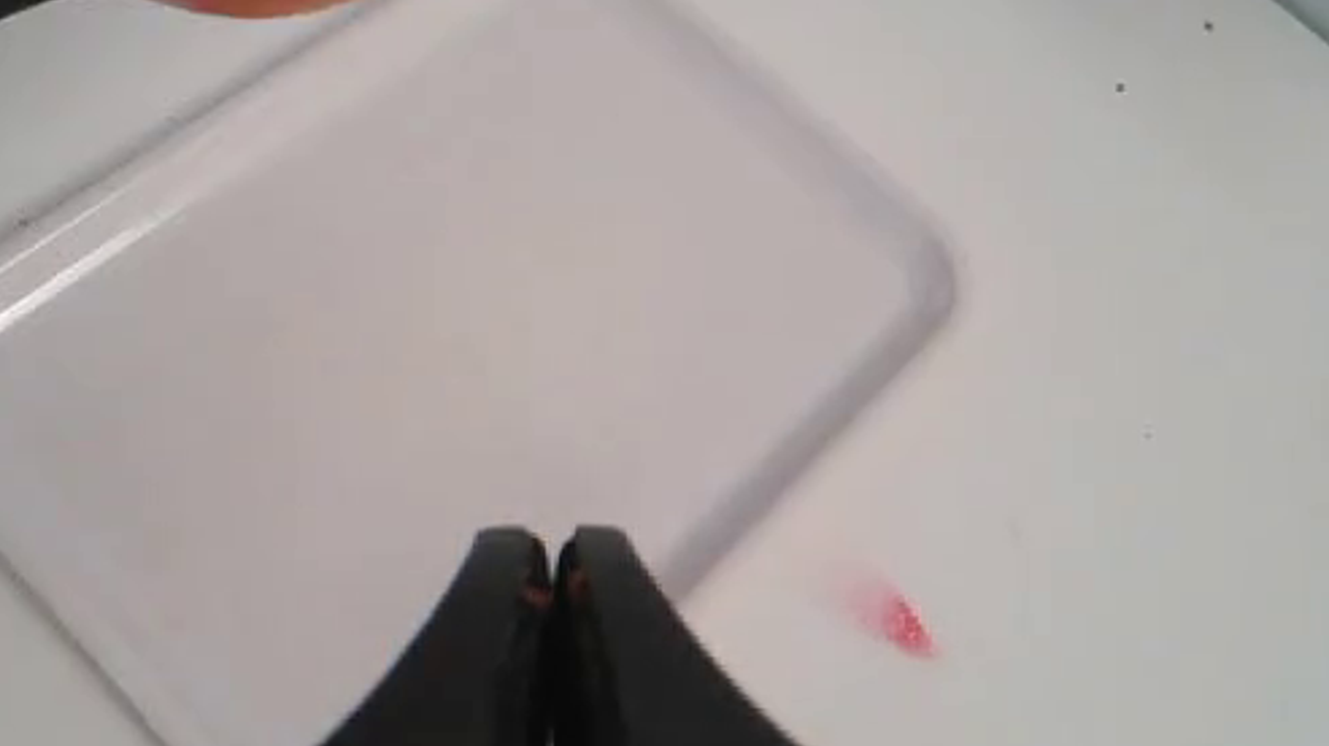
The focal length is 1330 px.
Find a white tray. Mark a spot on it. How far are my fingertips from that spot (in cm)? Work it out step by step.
Where the fingertips would meet: pixel (546, 694), depth ≈ 12.0 cm
White tray: pixel (511, 255), depth ≈ 39.3 cm
Forward = object depth - fingertip depth = 39.3 - 12.0 = 27.3 cm
Right of the fingertips ≈ -0.7 cm
Down from the fingertips ≈ -5.3 cm
Total distance = √(forward² + right² + down²) = √(27.3² + (-0.7)² + (-5.3)²) = 27.8 cm
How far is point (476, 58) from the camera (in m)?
0.423
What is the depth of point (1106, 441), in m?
0.401
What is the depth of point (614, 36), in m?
0.436
